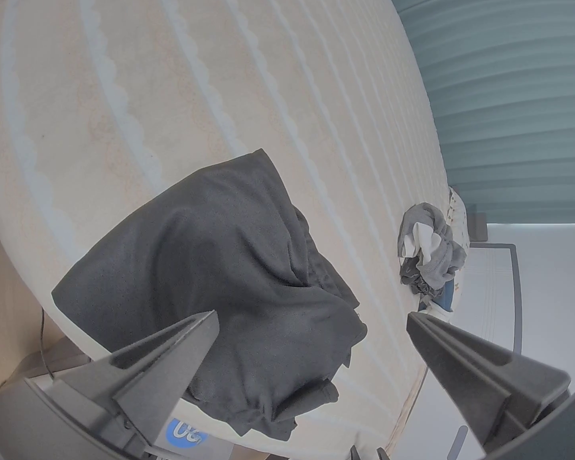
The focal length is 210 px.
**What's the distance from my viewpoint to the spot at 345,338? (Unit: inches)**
I'd say 10.5 inches.

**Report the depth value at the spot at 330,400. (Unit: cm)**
Looks like 21.1 centimeters.

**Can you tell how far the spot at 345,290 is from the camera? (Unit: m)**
Roughly 0.276 meters.

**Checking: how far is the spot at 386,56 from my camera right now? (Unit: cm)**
Approximately 44.7 centimeters.

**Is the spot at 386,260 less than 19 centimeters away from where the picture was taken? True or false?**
false

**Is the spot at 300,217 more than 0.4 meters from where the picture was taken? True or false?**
false

